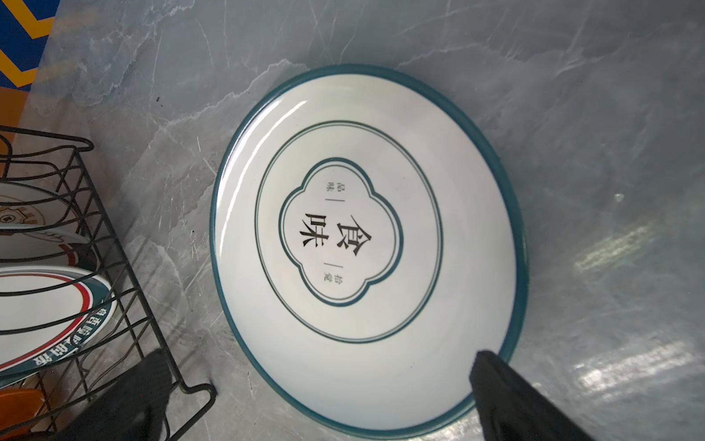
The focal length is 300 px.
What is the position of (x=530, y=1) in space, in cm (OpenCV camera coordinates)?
(7.7, -9.0, 13.2)

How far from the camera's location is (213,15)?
0.21 meters

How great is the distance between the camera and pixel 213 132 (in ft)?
0.73

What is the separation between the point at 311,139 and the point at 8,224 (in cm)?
30.8

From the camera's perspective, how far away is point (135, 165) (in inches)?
10.68

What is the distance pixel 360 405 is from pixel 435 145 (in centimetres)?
13.5

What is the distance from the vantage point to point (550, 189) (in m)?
0.14

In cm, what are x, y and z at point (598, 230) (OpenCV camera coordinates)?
(10.0, 0.3, 13.3)

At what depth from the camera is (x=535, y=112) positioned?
0.14 m

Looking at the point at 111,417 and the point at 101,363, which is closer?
the point at 111,417

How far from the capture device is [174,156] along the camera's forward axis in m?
0.24

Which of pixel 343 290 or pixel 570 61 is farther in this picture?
pixel 343 290

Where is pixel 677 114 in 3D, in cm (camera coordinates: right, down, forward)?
(11.9, -3.7, 11.9)

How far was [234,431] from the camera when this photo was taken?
0.796 ft

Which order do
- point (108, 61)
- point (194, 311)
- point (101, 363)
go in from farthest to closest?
point (101, 363) > point (108, 61) > point (194, 311)

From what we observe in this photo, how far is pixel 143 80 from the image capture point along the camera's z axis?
0.25 metres

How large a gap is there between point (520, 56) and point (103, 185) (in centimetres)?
38.4

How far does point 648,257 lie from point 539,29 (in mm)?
97

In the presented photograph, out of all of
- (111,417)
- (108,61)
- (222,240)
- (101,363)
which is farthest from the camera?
(101,363)

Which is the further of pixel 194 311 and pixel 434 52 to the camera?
pixel 194 311

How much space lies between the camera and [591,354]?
0.459 feet

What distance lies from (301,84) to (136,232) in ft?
0.78

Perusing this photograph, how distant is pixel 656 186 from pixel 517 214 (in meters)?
0.05
